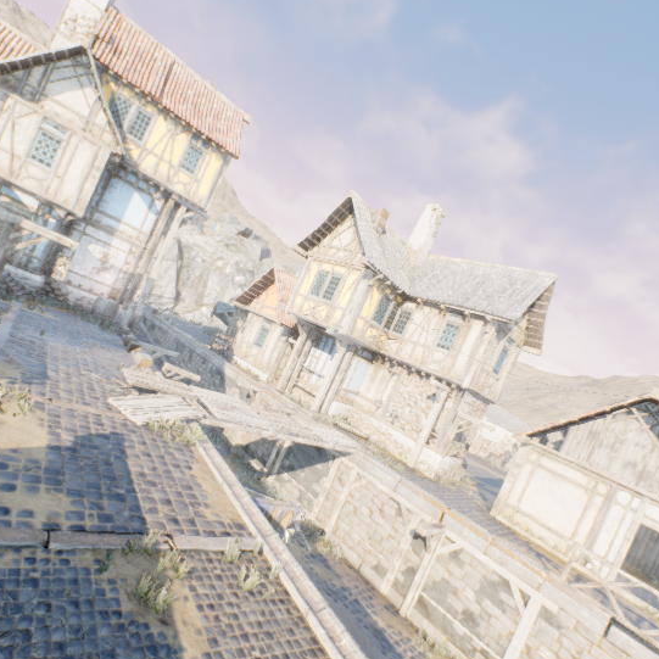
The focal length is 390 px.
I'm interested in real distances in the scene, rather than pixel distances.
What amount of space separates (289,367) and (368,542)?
360 inches

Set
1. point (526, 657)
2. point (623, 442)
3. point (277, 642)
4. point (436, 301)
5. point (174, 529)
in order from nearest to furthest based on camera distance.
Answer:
point (277, 642)
point (174, 529)
point (526, 657)
point (623, 442)
point (436, 301)

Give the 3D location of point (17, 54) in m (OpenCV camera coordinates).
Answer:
(-12.92, -11.35, 16.07)

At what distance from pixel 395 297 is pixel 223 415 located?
1084cm

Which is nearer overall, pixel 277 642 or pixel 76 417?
pixel 277 642

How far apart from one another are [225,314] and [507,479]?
23711 millimetres

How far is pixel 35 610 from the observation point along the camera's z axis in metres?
3.24

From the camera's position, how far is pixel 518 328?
18354 millimetres

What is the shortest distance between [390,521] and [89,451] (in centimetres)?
1004

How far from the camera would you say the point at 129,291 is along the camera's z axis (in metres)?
18.6

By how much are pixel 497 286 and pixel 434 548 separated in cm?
1118

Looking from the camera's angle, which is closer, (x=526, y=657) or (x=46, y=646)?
(x=46, y=646)

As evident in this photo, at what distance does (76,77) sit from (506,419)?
39.4 metres

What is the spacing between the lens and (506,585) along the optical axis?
10.5 m

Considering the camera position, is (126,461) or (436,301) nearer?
(126,461)

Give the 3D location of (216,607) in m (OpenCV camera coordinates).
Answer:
(-1.28, 3.13, 4.21)

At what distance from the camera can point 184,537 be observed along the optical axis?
5.09 metres

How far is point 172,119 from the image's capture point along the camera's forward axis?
702 inches

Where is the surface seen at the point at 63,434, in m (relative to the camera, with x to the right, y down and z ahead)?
(-4.49, 1.78, 6.34)

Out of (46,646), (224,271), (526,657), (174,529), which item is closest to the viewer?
(46,646)

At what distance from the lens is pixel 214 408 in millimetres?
10855

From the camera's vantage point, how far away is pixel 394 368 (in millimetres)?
18939

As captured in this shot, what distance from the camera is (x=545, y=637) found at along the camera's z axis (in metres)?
9.63
